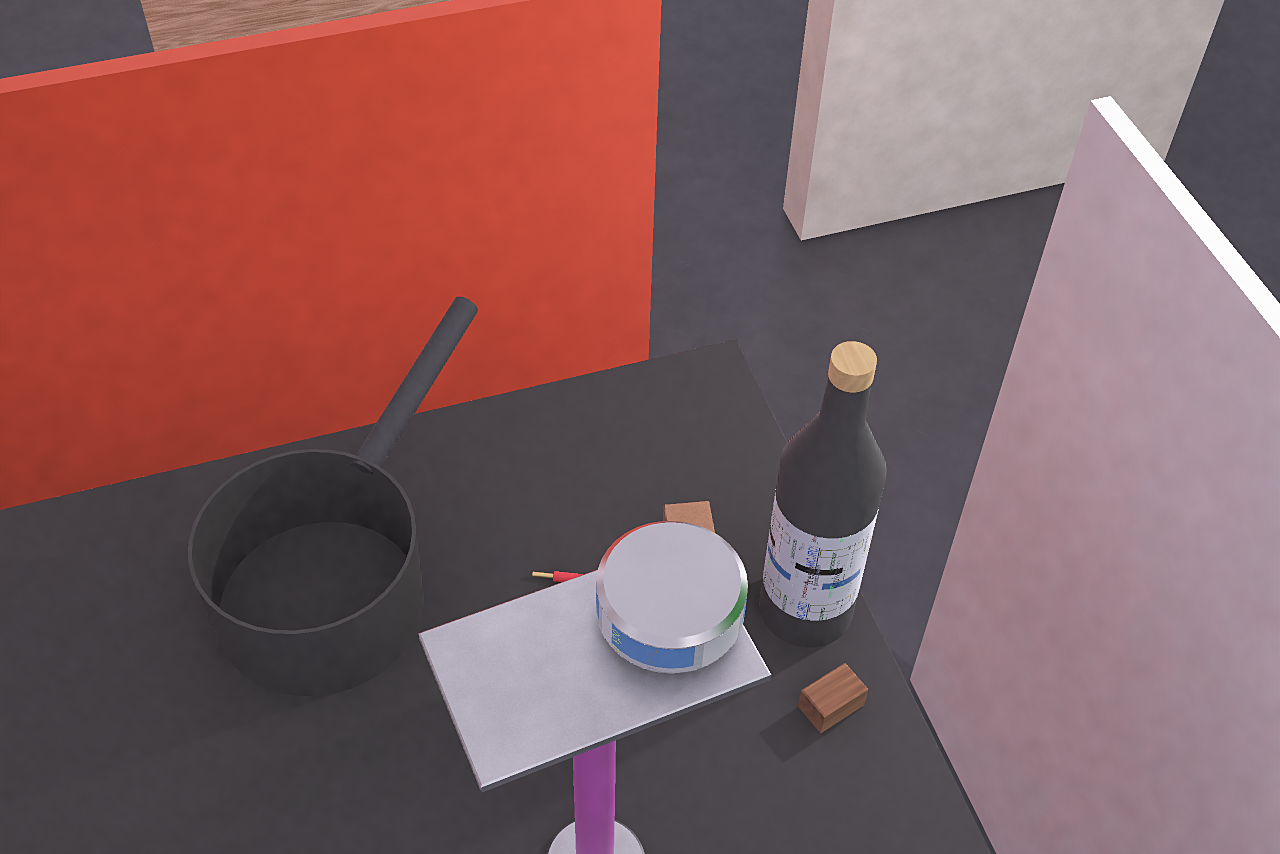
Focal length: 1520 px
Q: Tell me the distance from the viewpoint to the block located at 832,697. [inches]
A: It's about 45.1in away.
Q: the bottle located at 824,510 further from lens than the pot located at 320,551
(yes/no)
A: No.
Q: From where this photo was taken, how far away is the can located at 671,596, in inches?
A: I'd estimate 33.1in.
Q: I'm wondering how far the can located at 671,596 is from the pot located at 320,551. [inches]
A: Best guess: 19.5in.
